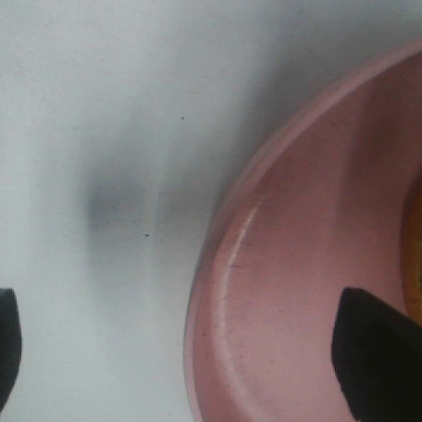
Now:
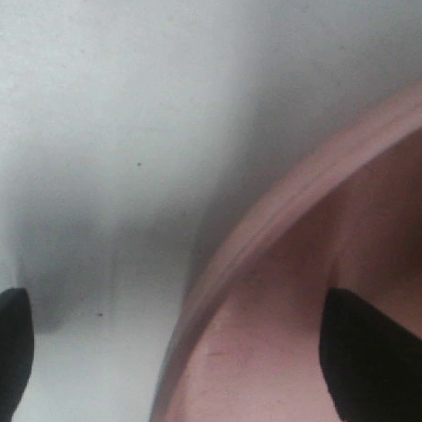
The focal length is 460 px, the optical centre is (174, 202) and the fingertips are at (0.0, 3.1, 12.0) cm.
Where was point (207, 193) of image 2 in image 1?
[230, 142]
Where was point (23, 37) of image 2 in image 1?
[110, 24]
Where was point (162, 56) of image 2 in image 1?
[202, 41]
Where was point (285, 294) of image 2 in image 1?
[285, 216]
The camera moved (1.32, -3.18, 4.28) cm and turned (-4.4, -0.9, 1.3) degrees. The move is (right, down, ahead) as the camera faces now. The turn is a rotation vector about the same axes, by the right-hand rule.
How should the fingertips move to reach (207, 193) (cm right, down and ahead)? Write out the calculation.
Same point in image 1: (230, 142)
Lens distortion: small
Without the rotation = (230, 142) rotated by (4.4, 0.9, -1.3) degrees = (236, 104)
Parallax in y = 104 - 193 = -89 px
Pixels from centre = 104 - 202 = -98 px
Depth = (focal length × move down - pixels from centre × move ahead) / parallax = (460 × (-3.18) - (-98) × 4.28) / (-89) = (-1462.8 - (-419.44)) / (-89) = -1043.36 / (-89) = 11.7 cm
Right of the camera = (x - centre x) × depth / focal length = (207 - 174) × 11.7 / 460 = 0.8 cm
Down from the camera = (y - centre y) × depth / focal length = (193 - 202) × 11.7 / 460 = -0.2 cm
From the fingertips = (right, down, depth) - fingertips = (0.8, -0.2, 11.7) - (0.0, 3.1, 12.0) = (0.8, -3.3, -0.3) cm
If I closed now, would that point be between the fingertips? no
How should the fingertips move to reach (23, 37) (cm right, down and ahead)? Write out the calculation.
Same point in image 1: (110, 24)
Lens distortion: small
Without the rotation = (110, 24) rotated by (4.4, 0.9, -1.3) degrees = (111, -16)
Parallax in x = 111 - 23 = 88 px
Pixels from centre = 111 - 174 = -63 px
Depth = (focal length × move right - pixels from centre × move ahead) / parallax = (460 × 1.32 - (-63) × 4.28) / 88 = (607.2 - (-269.64)) / 88 = 876.84 / 88 = 10.0 cm
Right of the camera = (x - centre x) × depth / focal length = (23 - 174) × 10.0 / 460 = -3.3 cm
Down from the camera = (y - centre y) × depth / focal length = (37 - 202) × 10.0 / 460 = -3.6 cm
From the fingertips = (right, down, depth) - fingertips = (-3.3, -3.6, 10.0) - (0.0, 3.1, 12.0) = (-3.3, -6.7, -2.0) cm
If I closed now, would that point be between the fingertips? no
